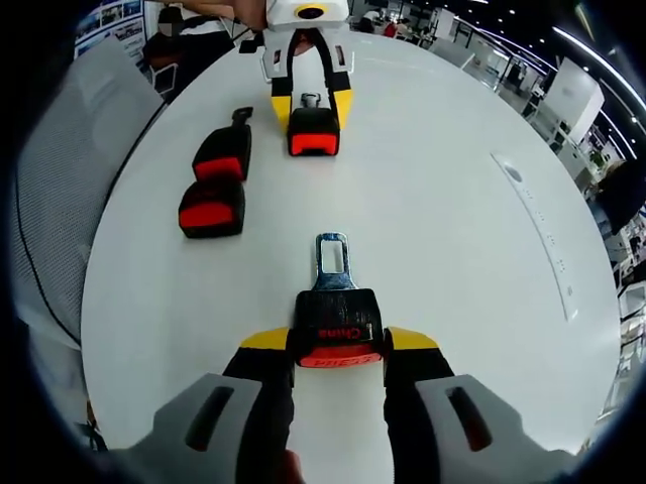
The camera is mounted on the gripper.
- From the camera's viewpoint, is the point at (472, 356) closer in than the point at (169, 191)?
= Yes.
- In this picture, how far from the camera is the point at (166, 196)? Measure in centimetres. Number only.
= 17.4
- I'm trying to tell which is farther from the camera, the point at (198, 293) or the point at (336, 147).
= point at (336, 147)
